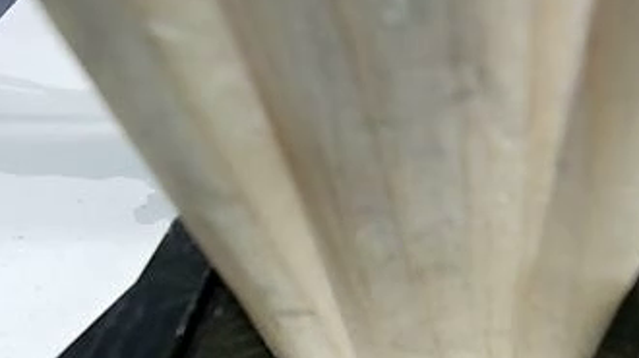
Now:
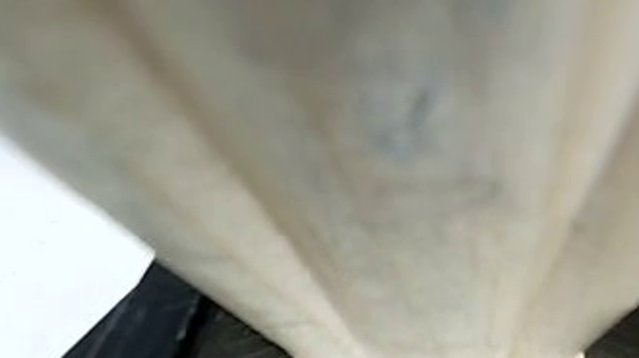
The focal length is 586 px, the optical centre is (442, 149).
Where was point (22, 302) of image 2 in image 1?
hidden
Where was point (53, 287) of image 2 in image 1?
hidden
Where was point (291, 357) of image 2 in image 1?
on the gripper
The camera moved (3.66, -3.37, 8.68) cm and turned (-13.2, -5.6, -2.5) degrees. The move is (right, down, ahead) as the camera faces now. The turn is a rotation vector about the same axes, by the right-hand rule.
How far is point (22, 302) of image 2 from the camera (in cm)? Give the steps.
Same point in image 1: hidden, so can't triangulate
Estimated depth ≈ 17.2 cm
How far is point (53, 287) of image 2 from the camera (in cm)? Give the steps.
Same point in image 1: hidden, so can't triangulate
Estimated depth ≈ 17.6 cm
